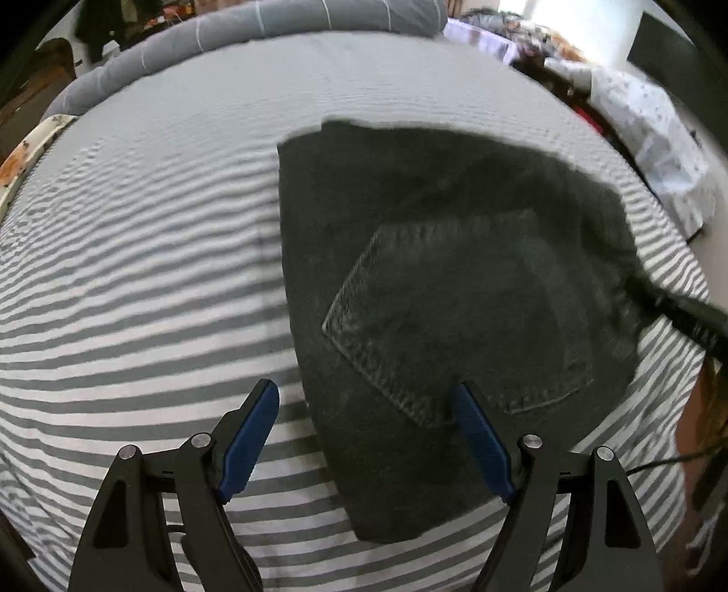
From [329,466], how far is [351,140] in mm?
192

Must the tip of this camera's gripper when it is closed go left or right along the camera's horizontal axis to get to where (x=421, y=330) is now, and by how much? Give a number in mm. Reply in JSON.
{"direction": "right", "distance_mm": 25}

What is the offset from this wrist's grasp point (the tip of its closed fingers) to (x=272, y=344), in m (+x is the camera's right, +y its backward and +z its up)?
(-0.045, -0.002, 0.017)

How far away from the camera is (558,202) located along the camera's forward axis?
6.58 inches

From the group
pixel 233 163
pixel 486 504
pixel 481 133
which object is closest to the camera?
pixel 486 504

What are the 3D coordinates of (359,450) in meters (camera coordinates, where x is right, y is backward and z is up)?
(-0.002, -0.105, -0.059)

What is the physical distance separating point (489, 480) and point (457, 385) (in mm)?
54

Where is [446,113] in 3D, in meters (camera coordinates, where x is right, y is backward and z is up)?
(0.096, -0.262, 0.229)

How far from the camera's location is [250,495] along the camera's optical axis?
102mm

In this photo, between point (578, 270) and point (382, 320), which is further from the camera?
point (578, 270)

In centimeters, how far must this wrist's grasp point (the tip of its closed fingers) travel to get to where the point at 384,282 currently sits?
4.8

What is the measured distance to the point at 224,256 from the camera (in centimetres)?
15.1

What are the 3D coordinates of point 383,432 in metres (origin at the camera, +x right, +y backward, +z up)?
(0.008, -0.108, -0.052)

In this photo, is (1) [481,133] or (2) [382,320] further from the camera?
(1) [481,133]

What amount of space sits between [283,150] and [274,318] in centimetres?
11.9

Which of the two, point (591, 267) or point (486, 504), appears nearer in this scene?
point (486, 504)

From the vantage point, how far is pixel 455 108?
276mm

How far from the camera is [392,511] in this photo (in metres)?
0.099

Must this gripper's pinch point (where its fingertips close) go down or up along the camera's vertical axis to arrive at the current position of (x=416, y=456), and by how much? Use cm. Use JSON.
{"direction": "down", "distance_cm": 2.9}

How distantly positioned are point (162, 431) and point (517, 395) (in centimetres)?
18.1

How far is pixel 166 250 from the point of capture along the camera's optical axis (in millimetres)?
150

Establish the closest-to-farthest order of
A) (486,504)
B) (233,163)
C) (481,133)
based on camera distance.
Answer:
(486,504) < (233,163) < (481,133)

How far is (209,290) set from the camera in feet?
0.458

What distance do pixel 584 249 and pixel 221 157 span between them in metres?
0.307

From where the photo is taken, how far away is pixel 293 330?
0.408 ft

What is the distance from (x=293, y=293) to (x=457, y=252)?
0.087m

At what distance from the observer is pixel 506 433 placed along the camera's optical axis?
0.234ft
